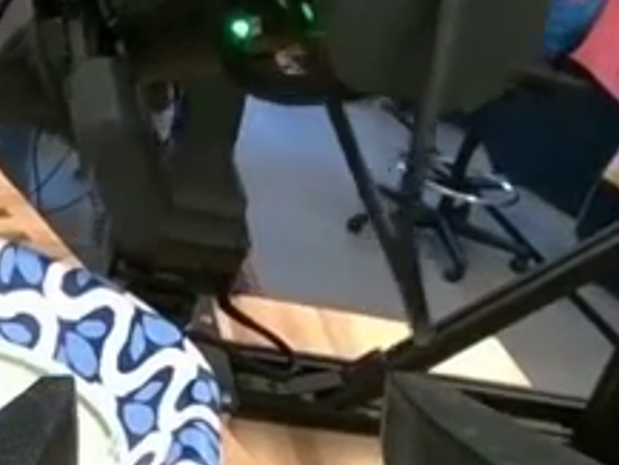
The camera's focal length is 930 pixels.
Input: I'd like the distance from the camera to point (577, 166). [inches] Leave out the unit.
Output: 155.7
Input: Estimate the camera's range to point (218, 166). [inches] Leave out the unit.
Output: 24.7
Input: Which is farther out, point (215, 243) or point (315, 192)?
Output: point (315, 192)
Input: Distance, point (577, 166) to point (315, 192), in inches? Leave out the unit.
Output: 41.3
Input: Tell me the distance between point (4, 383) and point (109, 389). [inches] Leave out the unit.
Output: 1.5
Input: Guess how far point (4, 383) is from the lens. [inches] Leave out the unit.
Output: 11.5
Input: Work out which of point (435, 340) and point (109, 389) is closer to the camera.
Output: point (109, 389)
